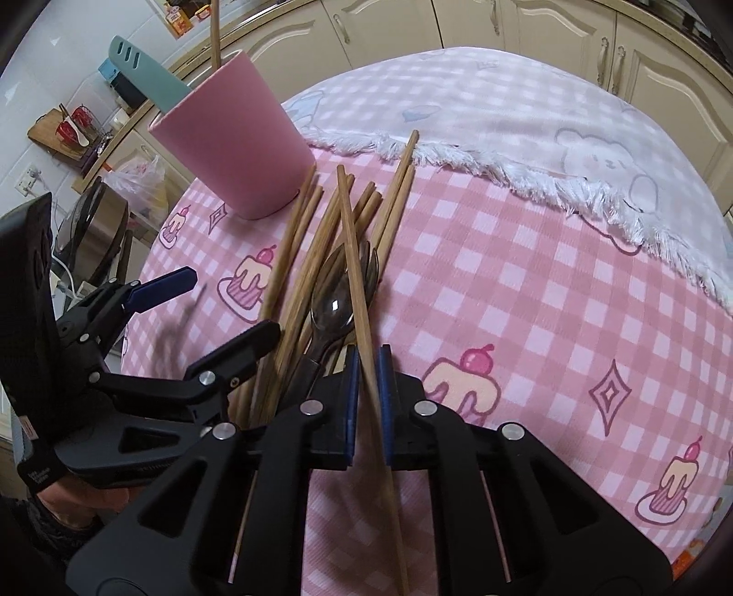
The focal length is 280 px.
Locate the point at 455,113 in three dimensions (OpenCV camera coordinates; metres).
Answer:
(0.065, -0.127, 0.179)

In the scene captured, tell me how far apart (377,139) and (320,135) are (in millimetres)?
56

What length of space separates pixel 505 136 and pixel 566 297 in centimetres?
11.5

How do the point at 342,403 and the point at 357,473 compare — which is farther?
the point at 357,473

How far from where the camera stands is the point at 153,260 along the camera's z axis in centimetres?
24.1

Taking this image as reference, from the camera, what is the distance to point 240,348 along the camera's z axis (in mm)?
116

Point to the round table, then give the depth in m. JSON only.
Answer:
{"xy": [573, 284], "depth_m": 0.113}

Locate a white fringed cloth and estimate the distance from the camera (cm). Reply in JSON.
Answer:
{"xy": [527, 133], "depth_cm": 15.4}

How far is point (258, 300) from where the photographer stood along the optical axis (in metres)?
0.168

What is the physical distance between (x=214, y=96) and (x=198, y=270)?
13.9 cm

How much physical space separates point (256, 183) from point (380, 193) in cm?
8.3

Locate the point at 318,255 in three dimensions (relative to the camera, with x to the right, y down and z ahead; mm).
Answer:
(-29, -16, 164)

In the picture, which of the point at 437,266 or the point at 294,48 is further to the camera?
the point at 294,48

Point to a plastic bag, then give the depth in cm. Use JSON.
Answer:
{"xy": [138, 179], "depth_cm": 77.7}

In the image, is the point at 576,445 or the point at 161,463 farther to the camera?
the point at 576,445

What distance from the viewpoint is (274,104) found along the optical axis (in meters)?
0.151

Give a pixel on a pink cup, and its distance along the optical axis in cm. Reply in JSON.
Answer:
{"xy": [238, 138], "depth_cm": 14.1}

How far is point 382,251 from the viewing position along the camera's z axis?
151mm

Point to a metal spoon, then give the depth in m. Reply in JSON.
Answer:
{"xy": [331, 312], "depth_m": 0.144}

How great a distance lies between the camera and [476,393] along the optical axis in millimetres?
111

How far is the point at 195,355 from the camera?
0.554 ft

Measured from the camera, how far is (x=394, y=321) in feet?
0.448
